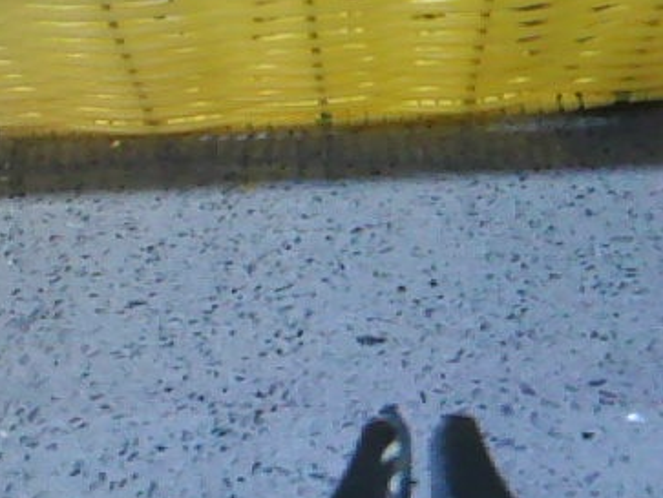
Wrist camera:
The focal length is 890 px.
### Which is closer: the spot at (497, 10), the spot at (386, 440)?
spot at (386, 440)

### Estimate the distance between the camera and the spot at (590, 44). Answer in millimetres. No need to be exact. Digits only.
218

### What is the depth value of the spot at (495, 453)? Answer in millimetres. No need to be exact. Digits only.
166

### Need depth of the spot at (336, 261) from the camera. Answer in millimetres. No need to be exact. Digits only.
213

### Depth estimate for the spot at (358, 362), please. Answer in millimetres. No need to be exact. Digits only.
187

